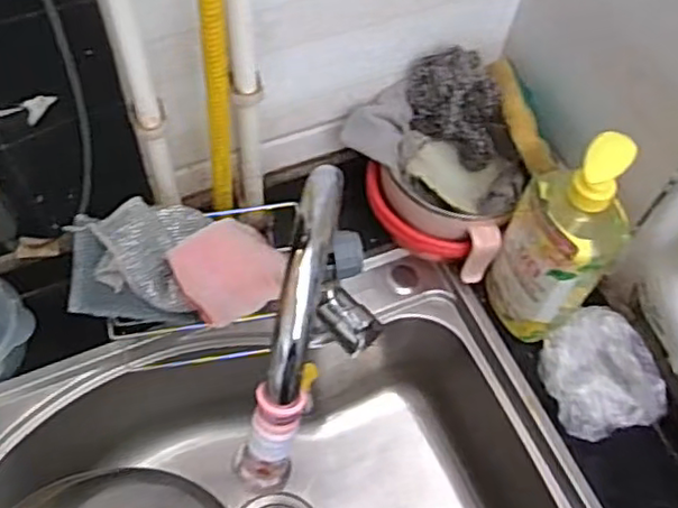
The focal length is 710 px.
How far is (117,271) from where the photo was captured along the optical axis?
1.885 ft

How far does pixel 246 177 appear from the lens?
0.76 metres

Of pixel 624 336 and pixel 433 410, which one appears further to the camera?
pixel 433 410

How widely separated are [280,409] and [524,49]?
1.636 feet

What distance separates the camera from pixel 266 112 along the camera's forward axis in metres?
0.69

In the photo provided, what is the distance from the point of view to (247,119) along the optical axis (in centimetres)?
68.0

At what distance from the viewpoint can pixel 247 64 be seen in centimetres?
61.8

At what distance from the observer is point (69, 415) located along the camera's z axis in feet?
2.92

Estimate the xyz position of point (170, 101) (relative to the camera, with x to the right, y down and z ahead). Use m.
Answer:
(-0.151, -0.136, 0.635)

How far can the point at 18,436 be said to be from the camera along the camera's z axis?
27.28 inches

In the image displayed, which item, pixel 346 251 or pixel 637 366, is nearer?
pixel 346 251

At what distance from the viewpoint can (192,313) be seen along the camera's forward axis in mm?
606

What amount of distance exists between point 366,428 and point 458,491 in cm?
12.9

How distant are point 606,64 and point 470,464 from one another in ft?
1.56

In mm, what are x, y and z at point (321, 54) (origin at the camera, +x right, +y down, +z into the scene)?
(-17, -187, 670)

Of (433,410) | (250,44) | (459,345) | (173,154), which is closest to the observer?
(250,44)

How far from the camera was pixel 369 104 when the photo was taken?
2.488 feet

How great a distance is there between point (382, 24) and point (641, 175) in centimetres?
27.5

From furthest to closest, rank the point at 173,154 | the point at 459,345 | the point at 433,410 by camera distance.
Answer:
the point at 433,410
the point at 459,345
the point at 173,154

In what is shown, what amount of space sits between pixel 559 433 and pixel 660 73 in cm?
34.8

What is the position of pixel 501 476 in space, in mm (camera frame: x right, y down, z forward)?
(180, 247, 795)

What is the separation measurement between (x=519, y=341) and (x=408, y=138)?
0.805 feet

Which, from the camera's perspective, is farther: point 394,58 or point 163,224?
point 394,58
